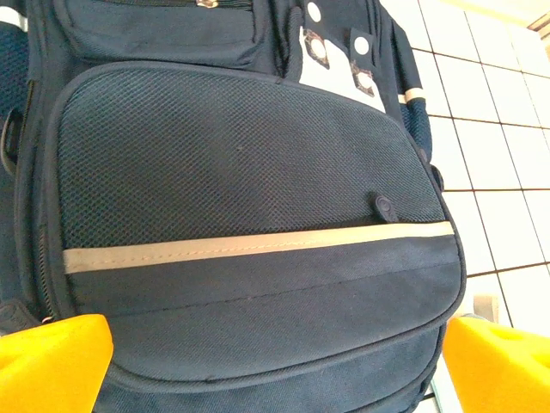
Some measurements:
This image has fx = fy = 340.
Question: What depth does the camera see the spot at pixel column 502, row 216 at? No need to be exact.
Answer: 17 inches.

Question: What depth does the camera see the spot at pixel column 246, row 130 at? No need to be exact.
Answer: 7 inches.

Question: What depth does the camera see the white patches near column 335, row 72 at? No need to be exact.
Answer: 10 inches.

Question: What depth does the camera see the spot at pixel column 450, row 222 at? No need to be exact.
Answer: 9 inches.

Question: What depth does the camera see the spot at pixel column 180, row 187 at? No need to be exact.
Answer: 6 inches.

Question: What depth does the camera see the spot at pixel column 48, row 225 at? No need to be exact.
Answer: 5 inches.

